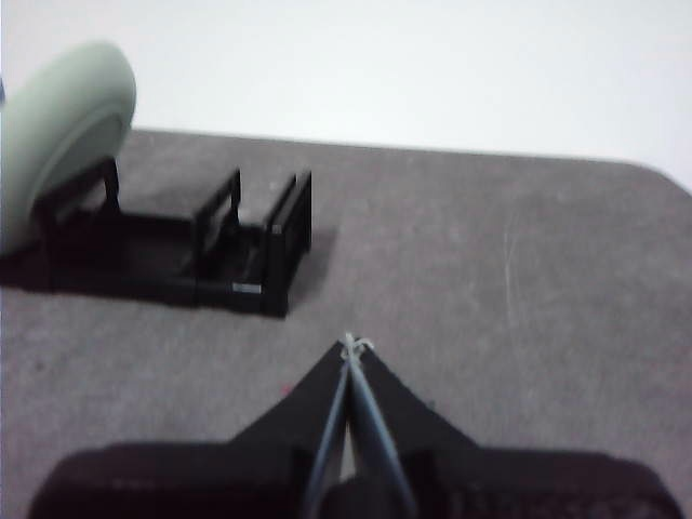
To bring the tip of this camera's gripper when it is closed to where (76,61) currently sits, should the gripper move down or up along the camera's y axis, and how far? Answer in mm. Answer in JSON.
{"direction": "up", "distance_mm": 155}

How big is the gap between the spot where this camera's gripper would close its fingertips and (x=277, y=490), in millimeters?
81

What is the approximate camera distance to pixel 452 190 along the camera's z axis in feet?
1.977

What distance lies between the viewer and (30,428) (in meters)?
0.270

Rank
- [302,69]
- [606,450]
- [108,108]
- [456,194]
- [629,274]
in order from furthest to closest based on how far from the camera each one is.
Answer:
[302,69], [456,194], [629,274], [108,108], [606,450]

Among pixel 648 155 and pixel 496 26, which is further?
pixel 648 155

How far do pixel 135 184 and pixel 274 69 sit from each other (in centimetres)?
26.6

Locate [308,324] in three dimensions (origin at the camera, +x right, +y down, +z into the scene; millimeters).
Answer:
(-34, 50, 363)

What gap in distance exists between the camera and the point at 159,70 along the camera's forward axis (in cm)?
71.5

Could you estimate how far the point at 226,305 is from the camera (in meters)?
0.371

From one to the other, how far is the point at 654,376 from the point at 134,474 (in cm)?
36.5

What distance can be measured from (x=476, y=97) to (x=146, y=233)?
0.489 metres

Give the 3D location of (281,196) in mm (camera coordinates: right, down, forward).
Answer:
(-57, -48, 378)

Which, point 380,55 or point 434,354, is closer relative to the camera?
point 434,354

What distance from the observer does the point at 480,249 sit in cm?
47.6

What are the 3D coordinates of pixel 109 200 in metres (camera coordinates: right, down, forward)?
(-0.223, -0.052, 0.446)

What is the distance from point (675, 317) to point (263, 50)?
1.953ft

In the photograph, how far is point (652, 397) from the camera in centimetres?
31.5

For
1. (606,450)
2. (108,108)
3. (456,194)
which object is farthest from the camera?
(456,194)

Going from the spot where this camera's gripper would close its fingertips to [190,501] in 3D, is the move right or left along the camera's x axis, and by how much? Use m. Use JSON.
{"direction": "left", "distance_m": 0.018}

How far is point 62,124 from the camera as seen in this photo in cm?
32.0

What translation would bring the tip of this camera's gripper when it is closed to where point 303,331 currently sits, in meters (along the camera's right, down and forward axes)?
(-0.038, 0.028, 0.223)

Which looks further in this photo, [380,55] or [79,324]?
[380,55]

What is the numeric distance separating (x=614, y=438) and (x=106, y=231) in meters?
0.433

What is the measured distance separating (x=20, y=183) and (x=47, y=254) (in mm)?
73

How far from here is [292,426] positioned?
3.33 inches

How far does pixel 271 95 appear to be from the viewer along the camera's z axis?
0.721 m
